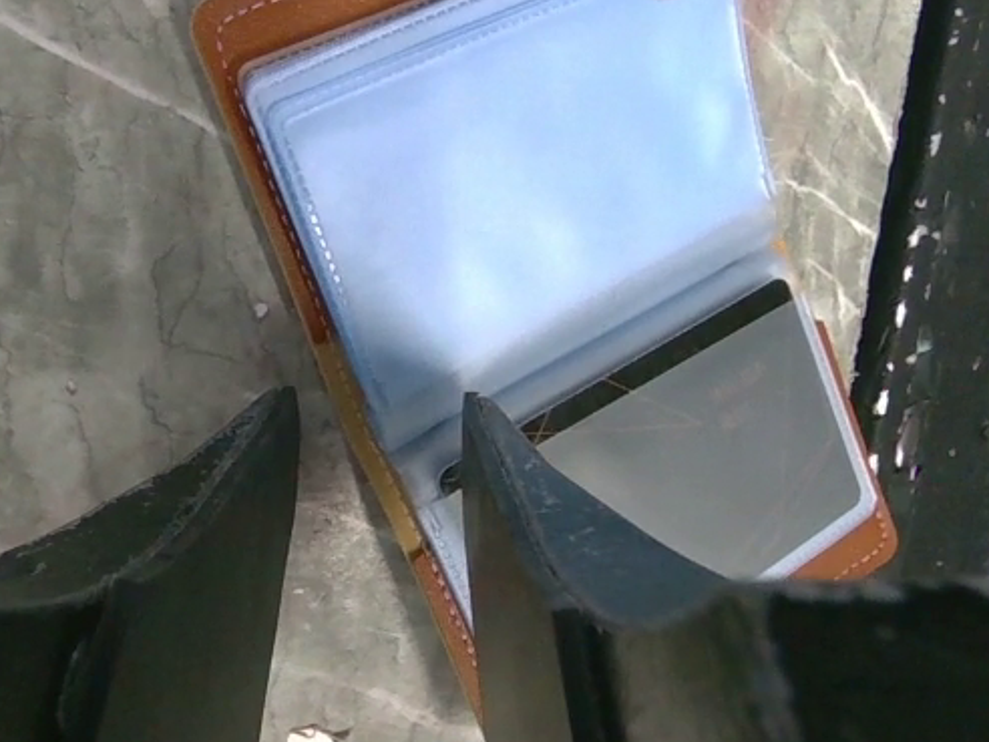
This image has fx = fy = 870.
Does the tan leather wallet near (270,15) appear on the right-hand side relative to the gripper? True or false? false
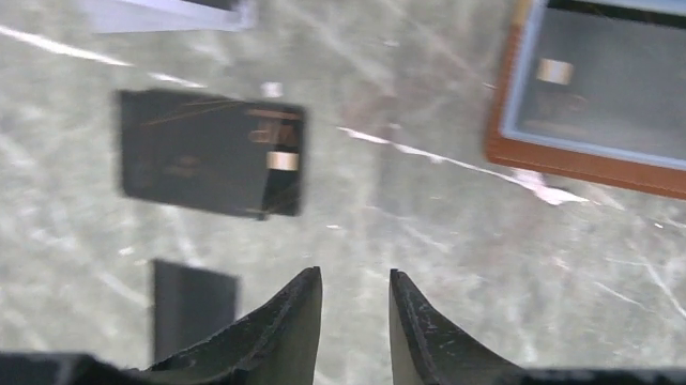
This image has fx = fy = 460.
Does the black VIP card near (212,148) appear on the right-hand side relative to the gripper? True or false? false
